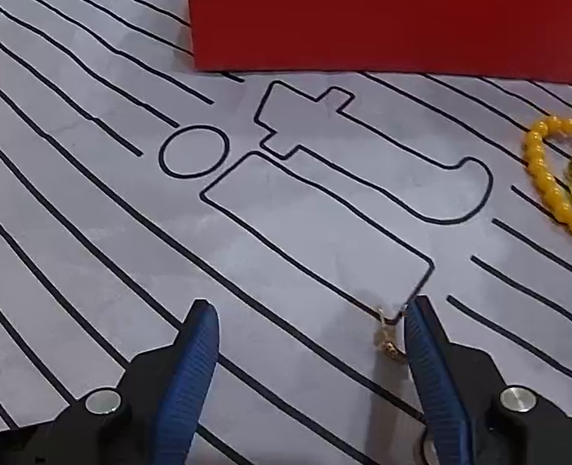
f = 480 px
The depth gap between the point at column 544, row 441 and the farther point at column 231, row 288 is 7.5 centimeters.
Seen from the camera, the point at column 561, row 102 lies at a depth of 19.7 centimeters.
The point at column 190, row 296 lies at roughly 13.8 centimeters from the camera.
Looking through the camera, the point at column 467, row 387 is about 8.4 centimeters away.
Looking through the camera, the point at column 163, row 270 is about 14.2 centimeters away.
Along the camera's viewing axis, the point at column 505, row 167 is 17.1 centimeters out.
The distance separating the point at column 231, row 288 and the point at column 505, row 167 is roughly 11.3 centimeters.
